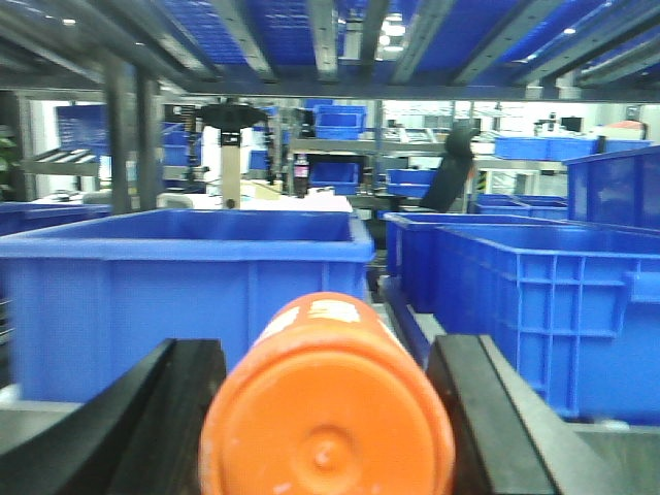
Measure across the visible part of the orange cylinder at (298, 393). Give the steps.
True size ≈ 3.7 cm
Edge pixels: (217, 393), (435, 393)
Apparent size = 435 − 217 = 218 px
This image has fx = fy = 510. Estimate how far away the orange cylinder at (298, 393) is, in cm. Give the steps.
Distance from the camera = focal length × true size ÷ apparent size = 510 × 3.7 ÷ 218 = 8.7 cm
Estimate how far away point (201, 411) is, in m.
0.092
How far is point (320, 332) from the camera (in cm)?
8.8
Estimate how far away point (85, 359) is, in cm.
47.1
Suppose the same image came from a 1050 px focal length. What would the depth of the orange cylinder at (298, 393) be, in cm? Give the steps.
Distance from the camera = focal length × true size ÷ apparent size = 1050 × 3.7 ÷ 218 = 17.8 cm
